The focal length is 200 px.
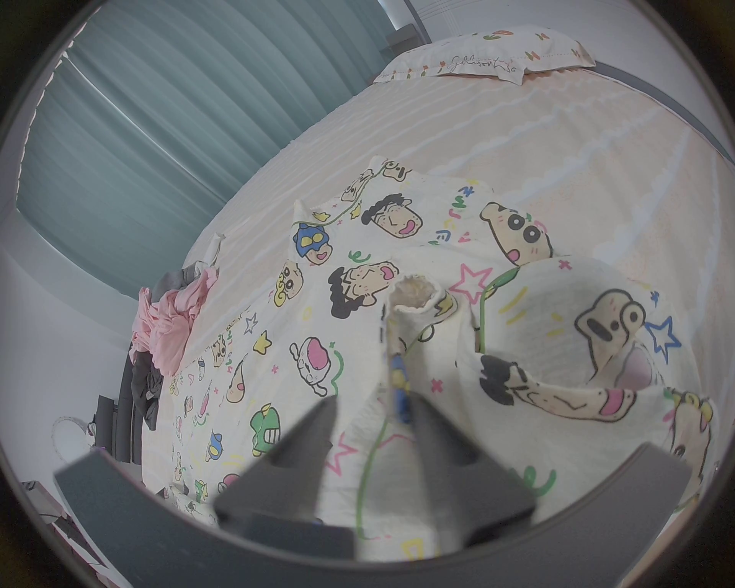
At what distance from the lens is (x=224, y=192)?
3.731 feet

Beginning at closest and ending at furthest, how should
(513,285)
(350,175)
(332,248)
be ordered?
(513,285)
(332,248)
(350,175)

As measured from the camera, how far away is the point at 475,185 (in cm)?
12.0

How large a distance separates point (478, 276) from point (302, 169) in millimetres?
464

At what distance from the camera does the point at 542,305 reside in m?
0.075

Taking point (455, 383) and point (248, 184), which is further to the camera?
point (248, 184)

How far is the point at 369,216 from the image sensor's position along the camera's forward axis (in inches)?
6.94

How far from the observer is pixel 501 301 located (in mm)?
88

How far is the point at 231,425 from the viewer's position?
160 millimetres

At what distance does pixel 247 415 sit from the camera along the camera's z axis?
0.156 m

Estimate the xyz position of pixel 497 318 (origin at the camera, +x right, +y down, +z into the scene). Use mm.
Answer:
(64, 12, 86)

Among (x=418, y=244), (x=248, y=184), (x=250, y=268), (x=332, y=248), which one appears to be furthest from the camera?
(x=248, y=184)

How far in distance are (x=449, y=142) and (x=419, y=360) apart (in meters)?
0.242

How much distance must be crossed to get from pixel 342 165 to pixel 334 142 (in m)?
0.185

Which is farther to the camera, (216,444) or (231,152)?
(231,152)

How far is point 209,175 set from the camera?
39.54 inches

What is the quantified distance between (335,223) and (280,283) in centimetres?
8.7

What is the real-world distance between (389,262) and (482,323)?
0.079 meters

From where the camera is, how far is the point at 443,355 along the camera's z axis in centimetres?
10.4

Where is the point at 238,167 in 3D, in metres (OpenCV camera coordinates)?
(-0.872, -0.861, 1.054)

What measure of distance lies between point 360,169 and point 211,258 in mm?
501

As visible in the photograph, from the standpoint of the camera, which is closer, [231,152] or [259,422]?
[259,422]

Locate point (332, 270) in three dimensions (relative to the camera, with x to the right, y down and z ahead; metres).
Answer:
(-0.031, -0.022, 0.174)
